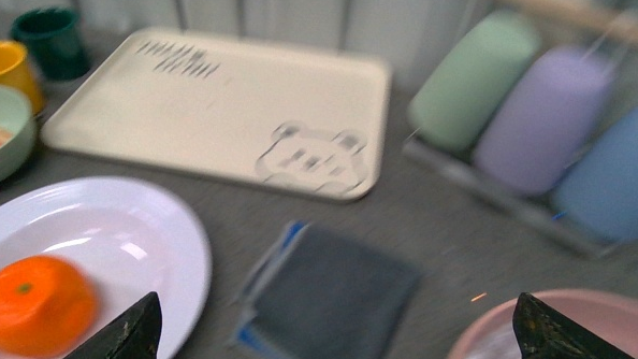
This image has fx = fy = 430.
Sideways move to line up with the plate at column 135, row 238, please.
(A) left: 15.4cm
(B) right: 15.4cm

A

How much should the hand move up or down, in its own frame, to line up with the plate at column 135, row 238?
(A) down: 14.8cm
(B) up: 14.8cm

A

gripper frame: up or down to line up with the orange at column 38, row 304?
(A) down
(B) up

A

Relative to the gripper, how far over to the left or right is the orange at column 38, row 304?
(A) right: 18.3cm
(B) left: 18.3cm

B

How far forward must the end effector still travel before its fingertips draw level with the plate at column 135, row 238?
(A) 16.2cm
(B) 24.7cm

B

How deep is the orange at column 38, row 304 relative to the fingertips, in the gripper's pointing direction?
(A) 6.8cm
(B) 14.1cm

B

